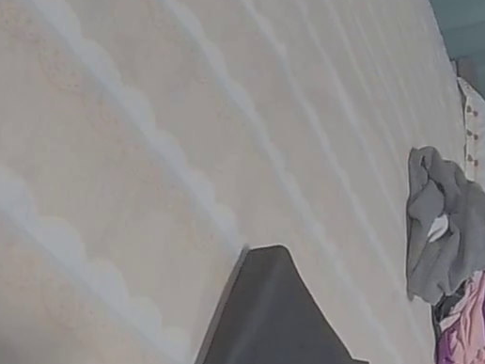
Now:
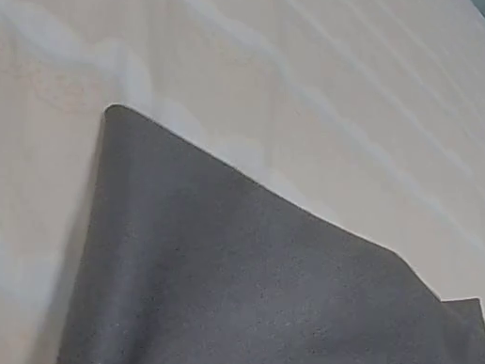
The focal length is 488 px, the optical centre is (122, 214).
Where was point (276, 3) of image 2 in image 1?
out of view
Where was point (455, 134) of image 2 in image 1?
[287, 21]
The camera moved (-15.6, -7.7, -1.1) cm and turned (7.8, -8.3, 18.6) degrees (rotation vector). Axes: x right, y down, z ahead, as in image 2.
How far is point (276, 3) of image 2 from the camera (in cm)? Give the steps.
Same point in image 1: out of view, so can't triangulate
Estimated depth ≈ 25.8 cm
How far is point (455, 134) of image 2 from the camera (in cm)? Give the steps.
Same point in image 1: (287, 21)
Lens distortion: too large to triangulate
Estimated depth ≈ 37.3 cm
